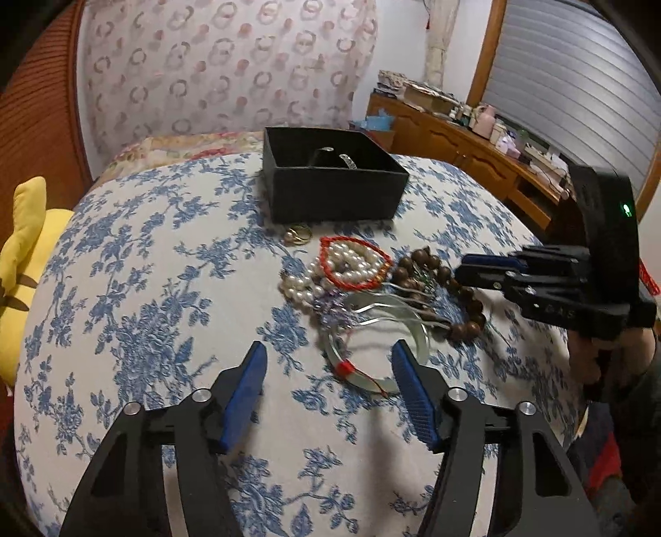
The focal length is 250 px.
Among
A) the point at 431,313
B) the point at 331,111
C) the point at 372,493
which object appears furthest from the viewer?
the point at 331,111

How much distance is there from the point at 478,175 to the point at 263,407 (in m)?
1.564

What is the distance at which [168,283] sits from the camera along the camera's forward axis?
16.3 centimetres

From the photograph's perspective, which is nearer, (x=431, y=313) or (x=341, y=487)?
(x=341, y=487)

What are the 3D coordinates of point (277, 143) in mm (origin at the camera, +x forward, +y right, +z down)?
(270, -64, -166)

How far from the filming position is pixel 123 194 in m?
0.232

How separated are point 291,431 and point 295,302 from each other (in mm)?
86

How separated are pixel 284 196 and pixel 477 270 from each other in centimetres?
16.9

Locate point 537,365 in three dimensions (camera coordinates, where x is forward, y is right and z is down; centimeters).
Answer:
(16.5, 18.9, 7.7)

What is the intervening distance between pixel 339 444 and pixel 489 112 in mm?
1909

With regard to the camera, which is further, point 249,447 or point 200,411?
point 249,447

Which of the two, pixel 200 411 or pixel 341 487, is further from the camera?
pixel 341 487

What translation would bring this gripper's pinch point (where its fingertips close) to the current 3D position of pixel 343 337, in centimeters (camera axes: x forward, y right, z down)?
(3.1, 0.9, 0.2)

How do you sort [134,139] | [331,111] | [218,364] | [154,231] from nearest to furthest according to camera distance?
[218,364], [154,231], [134,139], [331,111]

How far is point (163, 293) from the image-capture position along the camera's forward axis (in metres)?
0.158

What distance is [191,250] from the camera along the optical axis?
18.8cm

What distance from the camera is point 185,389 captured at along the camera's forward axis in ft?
0.390

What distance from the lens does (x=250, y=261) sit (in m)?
0.192

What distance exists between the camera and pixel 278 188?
19.6 cm

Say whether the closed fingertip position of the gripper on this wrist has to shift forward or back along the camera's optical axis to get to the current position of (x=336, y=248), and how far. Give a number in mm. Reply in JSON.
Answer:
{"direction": "forward", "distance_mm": 54}

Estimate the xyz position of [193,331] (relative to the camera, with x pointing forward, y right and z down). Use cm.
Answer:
(14.4, -8.7, 3.2)

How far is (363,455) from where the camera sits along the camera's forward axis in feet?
0.370

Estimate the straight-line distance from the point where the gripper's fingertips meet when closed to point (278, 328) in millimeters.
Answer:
43

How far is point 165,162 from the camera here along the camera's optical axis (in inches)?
33.36

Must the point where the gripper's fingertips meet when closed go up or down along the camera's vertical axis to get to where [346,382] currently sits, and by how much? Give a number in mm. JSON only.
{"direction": "down", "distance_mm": 25}

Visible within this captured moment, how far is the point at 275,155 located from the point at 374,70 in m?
2.247

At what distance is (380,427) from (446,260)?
0.572 ft
